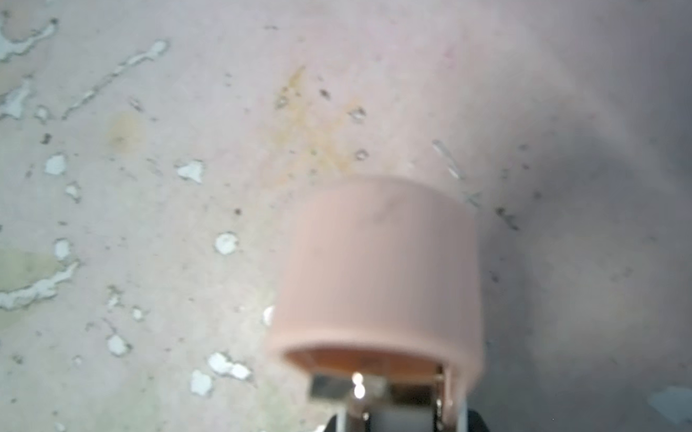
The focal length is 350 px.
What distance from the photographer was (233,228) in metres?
0.11

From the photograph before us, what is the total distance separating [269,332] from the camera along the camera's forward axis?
10.3 centimetres

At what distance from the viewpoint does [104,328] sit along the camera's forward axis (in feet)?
0.40

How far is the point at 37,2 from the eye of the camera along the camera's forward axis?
0.13 m

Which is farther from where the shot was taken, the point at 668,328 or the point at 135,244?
the point at 135,244

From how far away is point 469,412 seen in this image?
0.08 metres

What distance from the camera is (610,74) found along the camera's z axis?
0.08 metres

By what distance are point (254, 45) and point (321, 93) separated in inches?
0.97

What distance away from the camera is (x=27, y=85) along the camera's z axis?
0.437 feet

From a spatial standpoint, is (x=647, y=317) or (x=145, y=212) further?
(x=145, y=212)

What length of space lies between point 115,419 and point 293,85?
4.38 inches

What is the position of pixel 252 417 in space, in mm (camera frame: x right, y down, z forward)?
(-26, 56, 108)

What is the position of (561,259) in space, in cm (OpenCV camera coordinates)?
(5.6, 1.1, 8.5)

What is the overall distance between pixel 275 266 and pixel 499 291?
0.208 feet

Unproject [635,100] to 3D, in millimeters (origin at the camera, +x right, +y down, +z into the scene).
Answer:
(73, -27, 81)

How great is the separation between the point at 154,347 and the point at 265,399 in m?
0.04

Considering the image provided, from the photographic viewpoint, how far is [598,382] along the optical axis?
0.08 m

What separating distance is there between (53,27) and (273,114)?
0.08 meters

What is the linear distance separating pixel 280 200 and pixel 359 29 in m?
0.05

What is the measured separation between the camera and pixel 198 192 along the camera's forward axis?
11.5 centimetres
